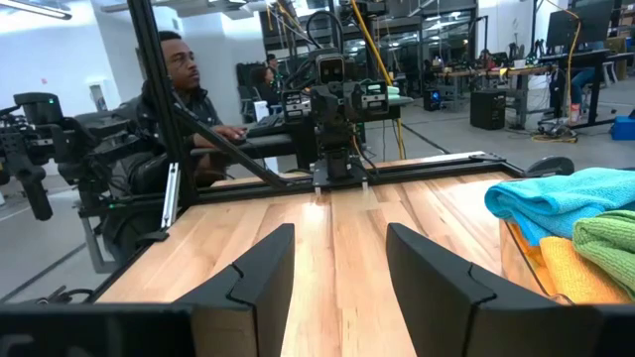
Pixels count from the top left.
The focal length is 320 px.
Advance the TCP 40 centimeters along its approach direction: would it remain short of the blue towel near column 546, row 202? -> no
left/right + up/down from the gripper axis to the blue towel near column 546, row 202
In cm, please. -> right: 19.3 / down: 6.2
